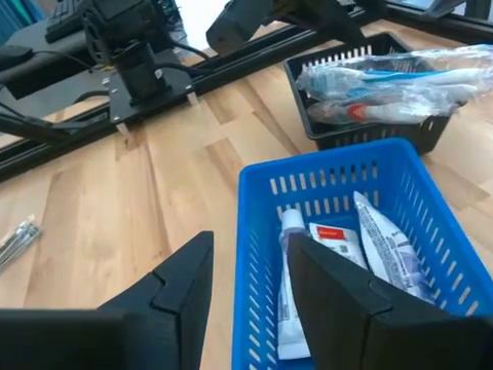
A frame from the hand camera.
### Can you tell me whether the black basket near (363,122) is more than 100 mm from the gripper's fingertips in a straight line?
Yes.

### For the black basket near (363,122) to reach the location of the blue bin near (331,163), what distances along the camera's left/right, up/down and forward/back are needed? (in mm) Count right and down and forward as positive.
(-37, +36, -37)

